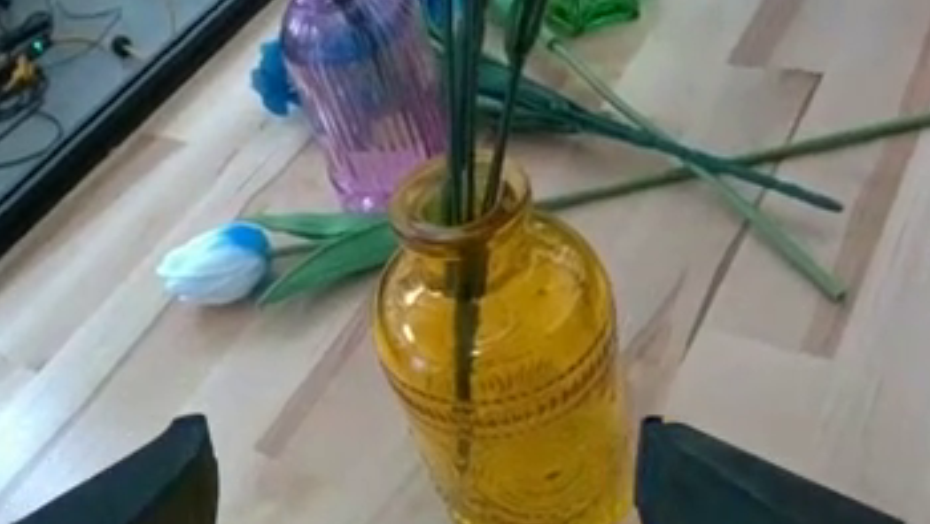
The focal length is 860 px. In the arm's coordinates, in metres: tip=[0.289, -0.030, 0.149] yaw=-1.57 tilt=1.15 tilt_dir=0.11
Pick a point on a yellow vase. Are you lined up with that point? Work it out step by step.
Yellow vase: at (524, 445)
Spot straight below the gripper: below the picture
Offset right in the picture ≈ 0.010 m
Offset up in the picture ≈ 0.068 m
Picture right, in the arm's axes = (cos(yaw), sin(yaw)) = (cos(-1.57), sin(-1.57)) = (0.001, -1.000)
Picture up, in the arm's axes = (-sin(yaw), cos(yaw)) = (1.000, 0.001)
Move = offset right × picture right + offset up × picture up = 0.010 × (0.001, -1.000) + 0.068 × (1.000, 0.001) = (0.068, -0.010) m
Target = tip + move = (0.289, -0.030) + (0.068, -0.010) = (0.357, -0.040) m
Distance to move = √(0.068² + (-0.010)²) = 0.069 m
Lined up (within 0.02 m)? 0.069 ≥ 0.02, so no
